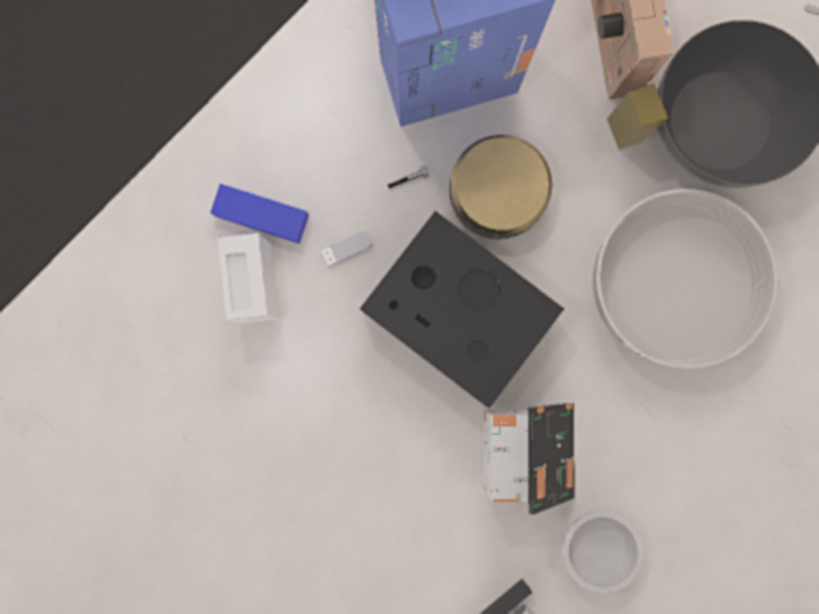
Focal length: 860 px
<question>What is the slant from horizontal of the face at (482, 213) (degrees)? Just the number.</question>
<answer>1</answer>
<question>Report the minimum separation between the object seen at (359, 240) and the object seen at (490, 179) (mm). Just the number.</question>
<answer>76</answer>
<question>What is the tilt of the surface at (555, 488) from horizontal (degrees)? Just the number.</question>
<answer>60</answer>
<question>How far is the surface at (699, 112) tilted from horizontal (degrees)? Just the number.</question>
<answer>0</answer>
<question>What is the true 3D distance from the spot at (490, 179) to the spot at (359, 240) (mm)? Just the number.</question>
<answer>123</answer>
